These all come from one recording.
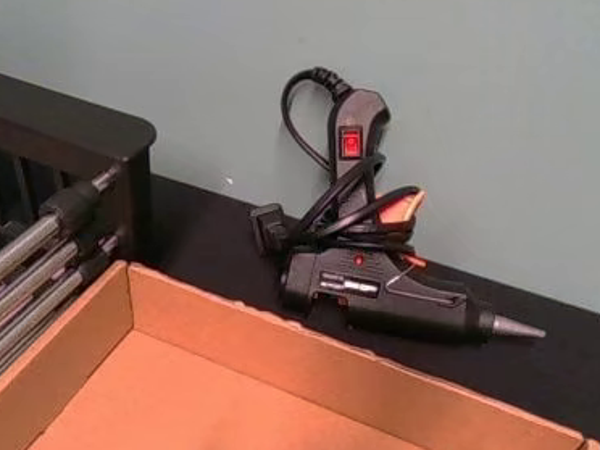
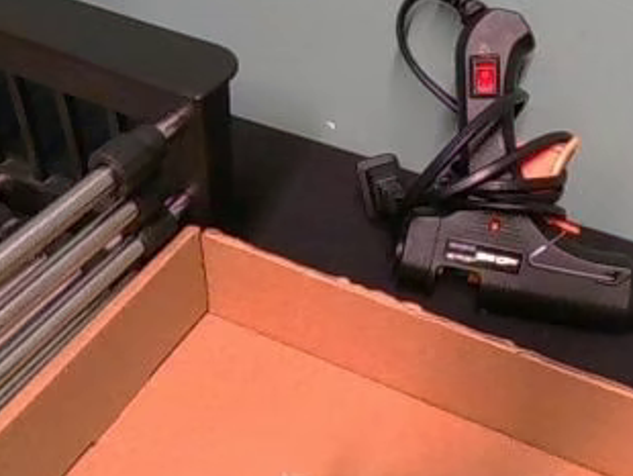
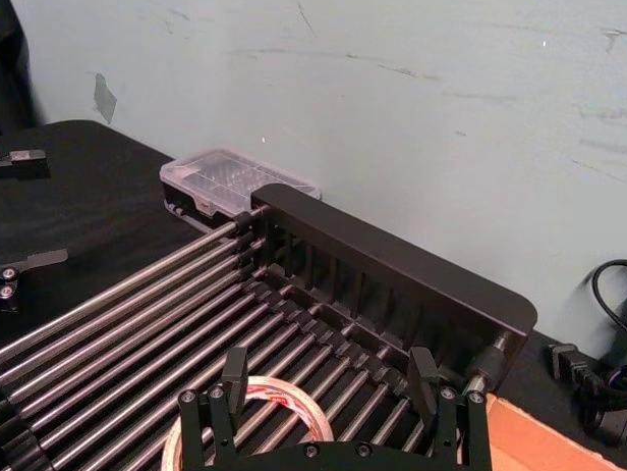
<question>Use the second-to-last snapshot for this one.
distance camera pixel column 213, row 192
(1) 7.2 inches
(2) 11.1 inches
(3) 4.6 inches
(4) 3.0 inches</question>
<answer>(2)</answer>
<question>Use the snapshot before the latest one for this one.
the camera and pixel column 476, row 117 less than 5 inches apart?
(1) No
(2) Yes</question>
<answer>(1)</answer>
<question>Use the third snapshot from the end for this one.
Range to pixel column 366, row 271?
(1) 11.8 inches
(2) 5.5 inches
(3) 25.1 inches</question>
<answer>(1)</answer>
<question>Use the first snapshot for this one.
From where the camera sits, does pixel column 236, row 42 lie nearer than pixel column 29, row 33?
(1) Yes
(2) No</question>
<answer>(1)</answer>
